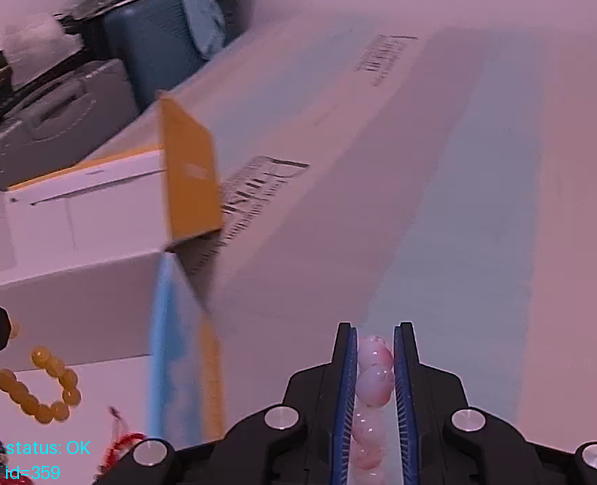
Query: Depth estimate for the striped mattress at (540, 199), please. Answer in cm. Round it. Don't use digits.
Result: forty-six centimetres
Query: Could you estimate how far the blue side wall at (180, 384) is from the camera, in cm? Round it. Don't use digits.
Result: twenty-six centimetres
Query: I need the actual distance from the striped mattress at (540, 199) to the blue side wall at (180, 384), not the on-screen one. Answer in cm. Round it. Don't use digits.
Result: forty-six centimetres
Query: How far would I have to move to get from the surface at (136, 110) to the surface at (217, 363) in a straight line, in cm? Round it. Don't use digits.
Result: eighty-five centimetres
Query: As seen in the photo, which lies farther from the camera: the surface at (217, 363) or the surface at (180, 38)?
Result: the surface at (180, 38)
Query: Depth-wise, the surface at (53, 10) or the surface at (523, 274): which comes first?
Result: the surface at (523, 274)
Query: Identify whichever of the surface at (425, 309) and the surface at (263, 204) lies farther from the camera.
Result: the surface at (263, 204)
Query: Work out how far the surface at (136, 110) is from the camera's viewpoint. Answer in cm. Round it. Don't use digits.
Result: one hundred centimetres
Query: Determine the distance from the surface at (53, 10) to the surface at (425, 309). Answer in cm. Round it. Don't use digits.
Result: one hundred nineteen centimetres
